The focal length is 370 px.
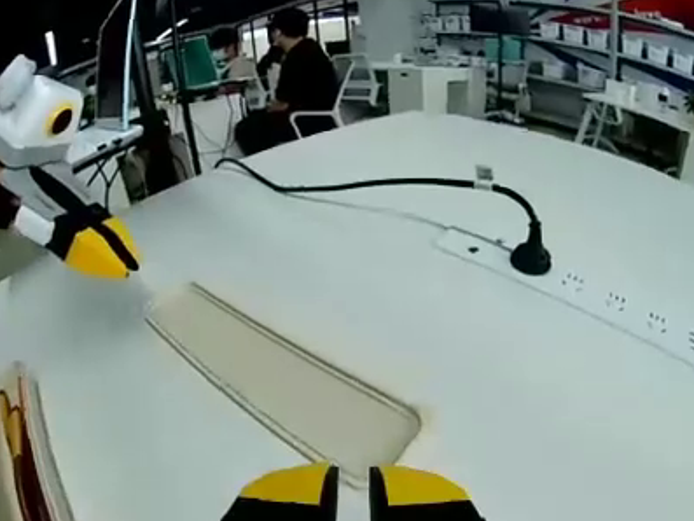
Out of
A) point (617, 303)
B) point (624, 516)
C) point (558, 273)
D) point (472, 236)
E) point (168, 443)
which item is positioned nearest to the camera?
point (624, 516)

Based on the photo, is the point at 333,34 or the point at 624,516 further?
the point at 333,34

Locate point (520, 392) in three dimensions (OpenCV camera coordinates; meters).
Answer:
(0.101, 0.075, 0.187)

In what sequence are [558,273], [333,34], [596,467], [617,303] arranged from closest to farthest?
[596,467] < [617,303] < [558,273] < [333,34]

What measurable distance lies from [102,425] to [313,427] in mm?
143

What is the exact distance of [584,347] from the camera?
209mm

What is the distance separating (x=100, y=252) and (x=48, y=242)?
0.045m

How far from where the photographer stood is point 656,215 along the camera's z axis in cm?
37.7

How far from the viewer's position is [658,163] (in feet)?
7.333

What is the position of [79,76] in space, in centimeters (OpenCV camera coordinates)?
(-397.7, -289.6, 392.9)

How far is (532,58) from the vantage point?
375.0 cm

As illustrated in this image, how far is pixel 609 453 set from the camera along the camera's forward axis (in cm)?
14.1

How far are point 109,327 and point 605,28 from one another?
497.3 centimetres

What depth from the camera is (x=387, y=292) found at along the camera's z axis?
0.277 m

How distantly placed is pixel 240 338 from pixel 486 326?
0.171 m

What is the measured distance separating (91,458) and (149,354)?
0.305 feet

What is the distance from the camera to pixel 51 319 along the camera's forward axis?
0.938 feet

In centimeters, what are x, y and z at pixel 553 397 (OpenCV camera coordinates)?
(12.1, 7.8, 18.0)

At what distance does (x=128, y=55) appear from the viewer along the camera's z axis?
0.396m

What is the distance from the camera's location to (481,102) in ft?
11.554

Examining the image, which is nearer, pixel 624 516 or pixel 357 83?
pixel 624 516

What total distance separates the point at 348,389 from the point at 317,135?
25.32 inches

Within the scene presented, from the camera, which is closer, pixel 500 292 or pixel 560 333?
pixel 560 333
